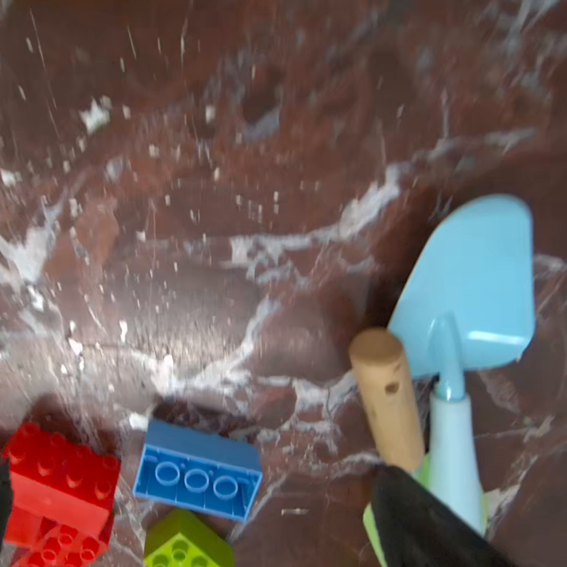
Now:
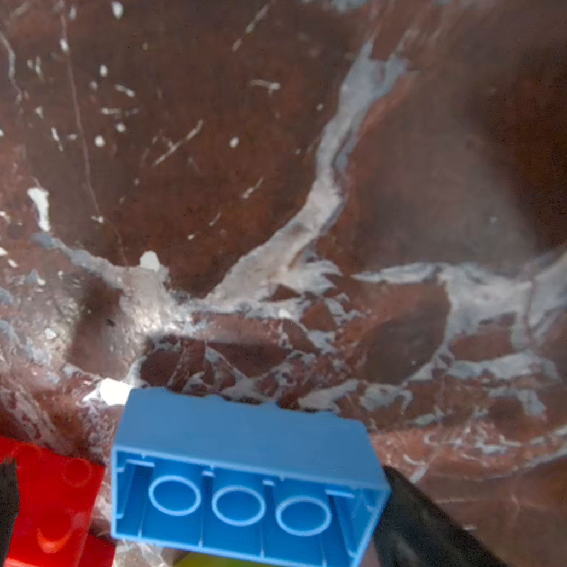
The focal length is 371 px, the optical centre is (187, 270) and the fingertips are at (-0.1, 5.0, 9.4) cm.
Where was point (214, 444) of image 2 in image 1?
[190, 447]
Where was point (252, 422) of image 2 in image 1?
[206, 441]
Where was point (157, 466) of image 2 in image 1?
[160, 459]
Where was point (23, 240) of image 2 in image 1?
[110, 343]
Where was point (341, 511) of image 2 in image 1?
[242, 487]
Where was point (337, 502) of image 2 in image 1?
[241, 483]
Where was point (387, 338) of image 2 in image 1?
[270, 408]
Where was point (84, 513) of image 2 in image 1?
[114, 484]
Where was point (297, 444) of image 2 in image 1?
[226, 451]
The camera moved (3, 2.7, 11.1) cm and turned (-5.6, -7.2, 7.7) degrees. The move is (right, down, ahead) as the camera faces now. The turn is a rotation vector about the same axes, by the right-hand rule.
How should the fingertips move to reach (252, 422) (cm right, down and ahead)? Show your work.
Same point in image 1: (206, 441)
Lens distortion: small, but non-square pixels can throw off triangulation
Estimated depth: about 9.6 cm
Right of the camera: about 1.7 cm
Down from the camera: about 3.7 cm
From the fingertips = (right, down, depth) - fingertips = (1.7, 3.7, 9.6) - (-0.1, 5.0, 9.4) = (1.8, -1.3, 0.2) cm
Between the fingers? maybe
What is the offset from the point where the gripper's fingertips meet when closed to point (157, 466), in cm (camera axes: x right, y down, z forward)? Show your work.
Same point in image 1: (160, 459)
Lens distortion: small
Without the rotation = (160, 459) rotated by (5.6, 7.2, -7.7) degrees = (229, 415)
Shift in x = 229 - 157 = 72 px
Pixels from centre = 229 - 187 = 42 px
Depth = (focal length * move right - pixels from centre * move ahead) / shift = (371 * 3 - 42 * 11.1) / 72 = (1113 - 466.2) / 72 = 646.8 / 72 = 9.0 cm
Right of the camera: about -0.7 cm
Down from the camera: about 4.4 cm
From the fingertips = (right, down, depth) - fingertips = (-0.7, 4.4, 9.0) - (-0.1, 5.0, 9.4) = (-0.6, -0.6, -0.4) cm
Between the fingers? yes
